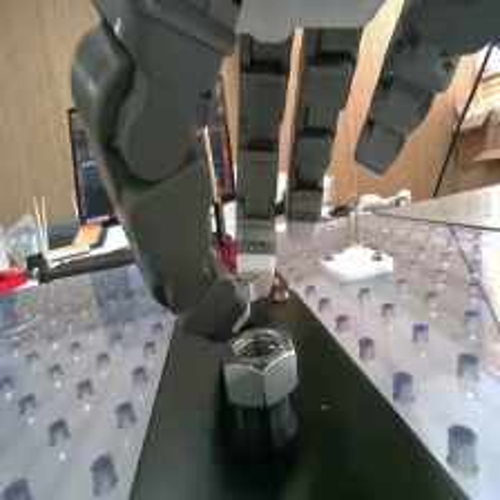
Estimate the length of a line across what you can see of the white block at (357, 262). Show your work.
Physical size ≈ 4.2 cm
Edges: (324, 271), (387, 255)
Apparent size = √((387 - 324)² + (271 - 255)²) = 65 px
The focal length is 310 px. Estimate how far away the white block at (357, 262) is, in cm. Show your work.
Depth = focal length × physical size / apparent size = 310 × 4.2 / 65 = 20.0 cm
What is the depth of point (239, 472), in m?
0.072
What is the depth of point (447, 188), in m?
2.903
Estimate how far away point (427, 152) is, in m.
2.844
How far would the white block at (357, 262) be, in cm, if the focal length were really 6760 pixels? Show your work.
Depth = focal length × physical size / apparent size = 6760 × 4.2 / 65 = 436.8 cm
